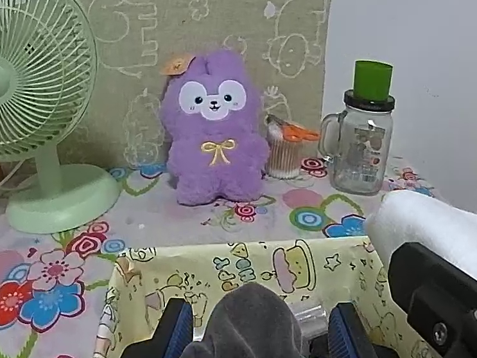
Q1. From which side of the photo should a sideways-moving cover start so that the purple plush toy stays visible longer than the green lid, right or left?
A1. Right.

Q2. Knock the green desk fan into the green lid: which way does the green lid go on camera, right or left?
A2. Right.

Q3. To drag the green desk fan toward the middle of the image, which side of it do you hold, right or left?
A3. Right.

